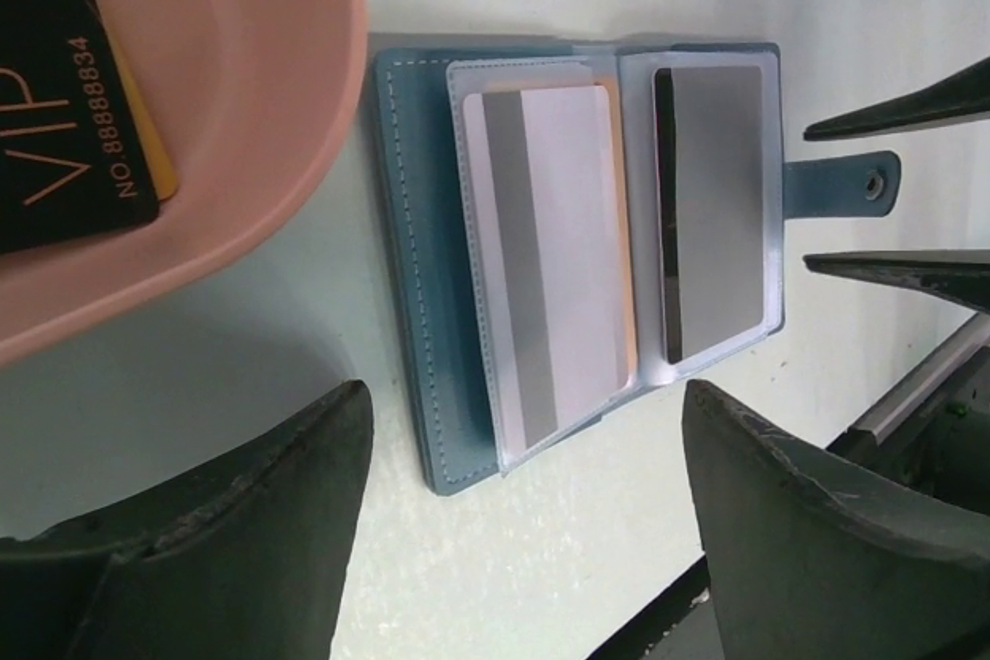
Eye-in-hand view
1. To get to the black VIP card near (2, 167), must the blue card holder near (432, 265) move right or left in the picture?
left
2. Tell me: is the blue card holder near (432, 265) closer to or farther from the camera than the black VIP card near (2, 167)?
farther
